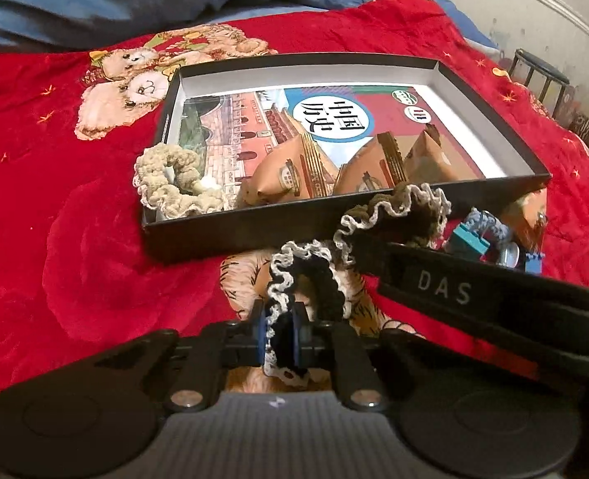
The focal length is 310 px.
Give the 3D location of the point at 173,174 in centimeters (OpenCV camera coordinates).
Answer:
(-8.2, -4.4, 19.5)

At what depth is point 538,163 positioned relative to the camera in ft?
0.685

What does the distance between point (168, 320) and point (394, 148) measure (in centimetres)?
17.1

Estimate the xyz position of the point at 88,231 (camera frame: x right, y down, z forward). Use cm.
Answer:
(-14.8, -0.5, 18.6)

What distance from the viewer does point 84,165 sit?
0.758 ft

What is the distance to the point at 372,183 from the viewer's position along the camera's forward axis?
0.185 m

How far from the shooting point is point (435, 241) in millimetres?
182

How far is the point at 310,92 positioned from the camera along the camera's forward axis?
0.977ft

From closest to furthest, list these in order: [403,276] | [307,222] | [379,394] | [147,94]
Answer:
[379,394] < [403,276] < [307,222] < [147,94]

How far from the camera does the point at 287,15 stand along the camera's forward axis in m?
0.503

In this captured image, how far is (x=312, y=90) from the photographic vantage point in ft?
0.984

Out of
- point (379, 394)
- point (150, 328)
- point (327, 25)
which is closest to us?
point (379, 394)

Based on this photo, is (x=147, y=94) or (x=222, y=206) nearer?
(x=222, y=206)

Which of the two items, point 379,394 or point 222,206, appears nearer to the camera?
point 379,394

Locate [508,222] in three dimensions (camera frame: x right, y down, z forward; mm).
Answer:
(159, -12, 189)

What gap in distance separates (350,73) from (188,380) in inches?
13.66

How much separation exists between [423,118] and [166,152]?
25.1cm

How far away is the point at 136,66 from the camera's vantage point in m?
0.362

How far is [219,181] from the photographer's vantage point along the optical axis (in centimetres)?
22.4

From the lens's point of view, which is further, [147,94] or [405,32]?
[405,32]

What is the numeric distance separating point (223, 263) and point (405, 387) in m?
0.137

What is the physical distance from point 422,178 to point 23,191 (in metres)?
0.346

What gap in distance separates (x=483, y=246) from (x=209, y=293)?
0.173m
